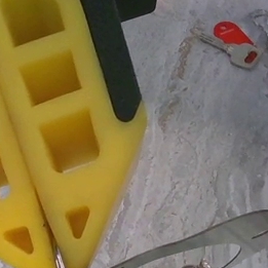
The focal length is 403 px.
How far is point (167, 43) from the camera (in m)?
0.345
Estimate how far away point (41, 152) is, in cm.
7.8
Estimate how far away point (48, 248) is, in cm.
8.2
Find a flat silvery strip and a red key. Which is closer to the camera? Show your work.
Flat silvery strip: pixel (242, 230), depth: about 25.8 cm
Red key: pixel (230, 40), depth: about 33.9 cm
Compare the depths: 25.8 < 33.9
Closer to the camera: flat silvery strip
